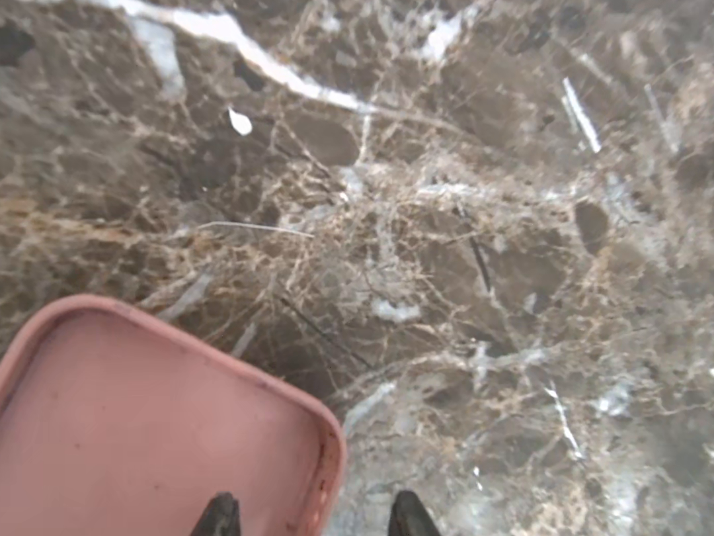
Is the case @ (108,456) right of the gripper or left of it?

left

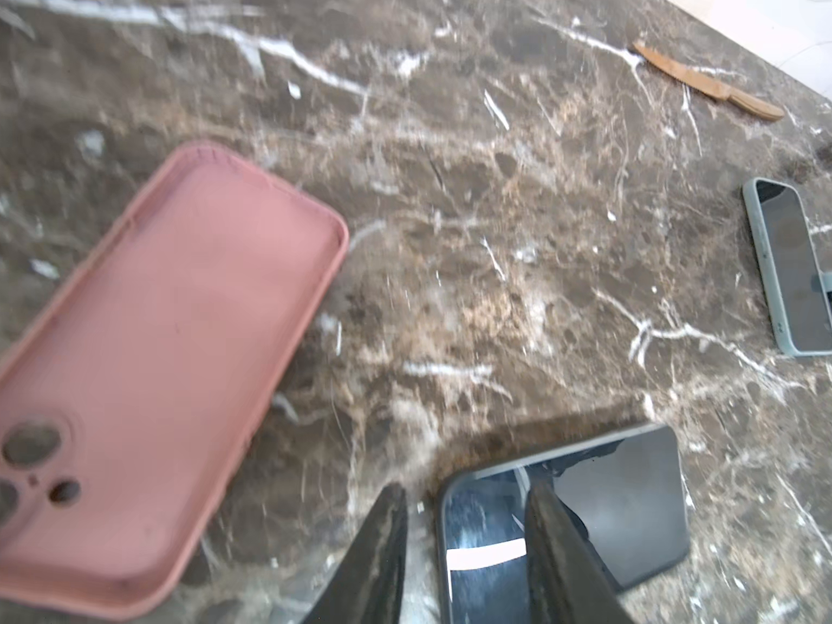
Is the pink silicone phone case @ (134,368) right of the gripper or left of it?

left

